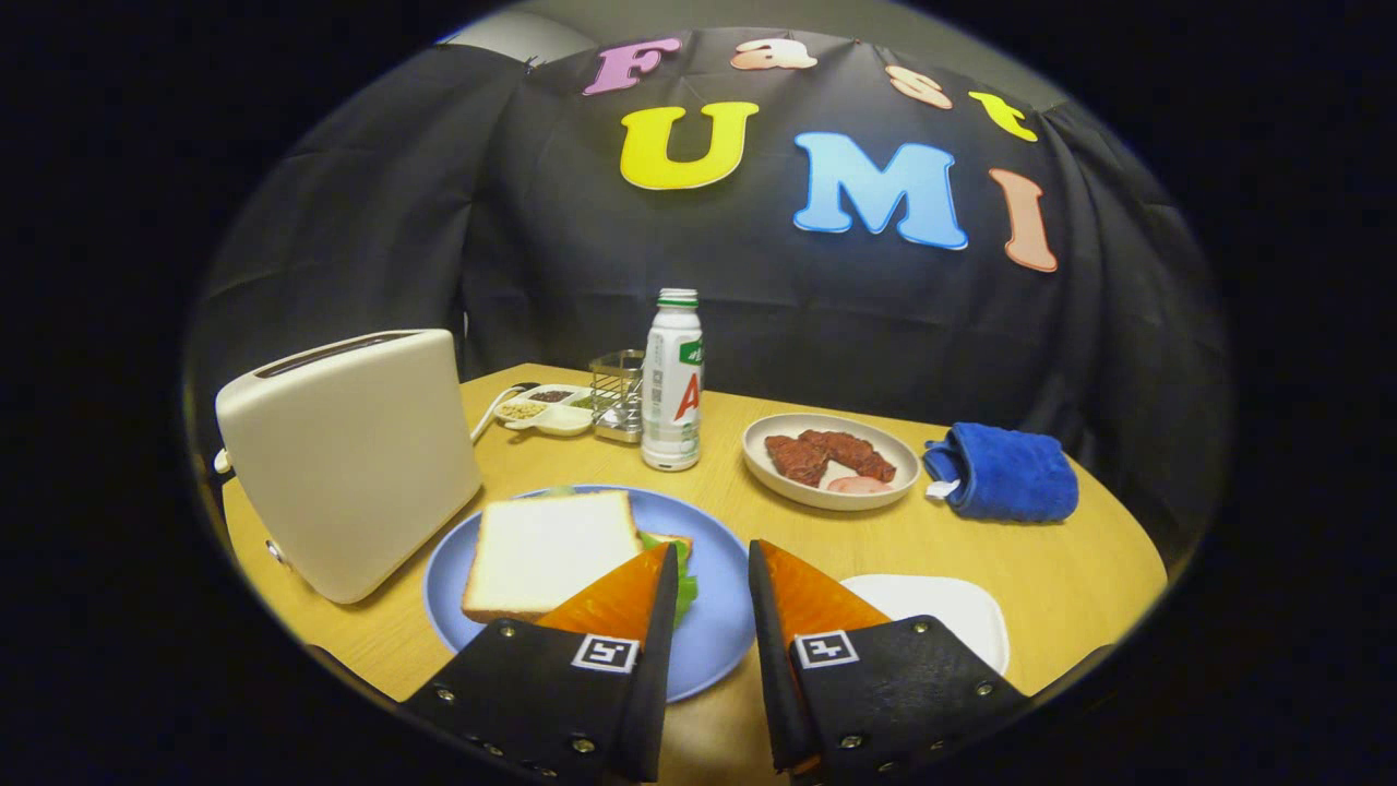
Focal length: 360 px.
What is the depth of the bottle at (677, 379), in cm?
36.0
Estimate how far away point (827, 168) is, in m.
0.530
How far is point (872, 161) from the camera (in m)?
0.498
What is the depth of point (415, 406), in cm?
18.7
